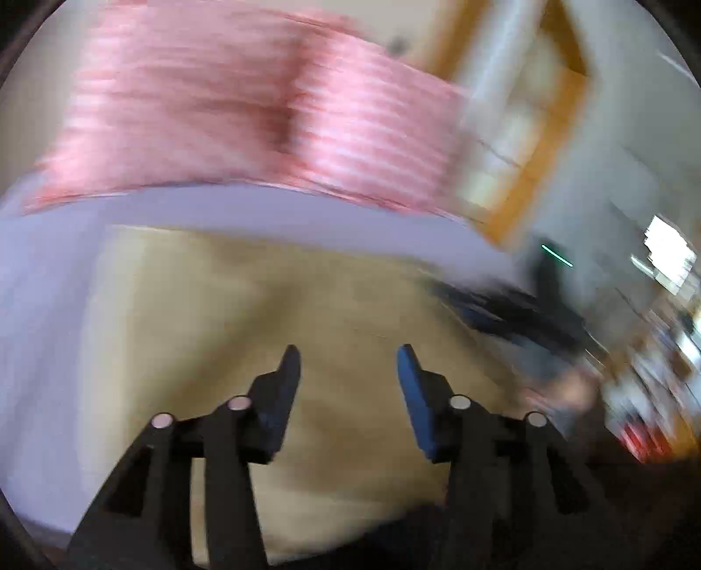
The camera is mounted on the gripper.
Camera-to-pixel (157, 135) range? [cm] 27.9
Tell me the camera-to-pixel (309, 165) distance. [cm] 50.2
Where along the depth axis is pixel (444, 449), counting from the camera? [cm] 6.5
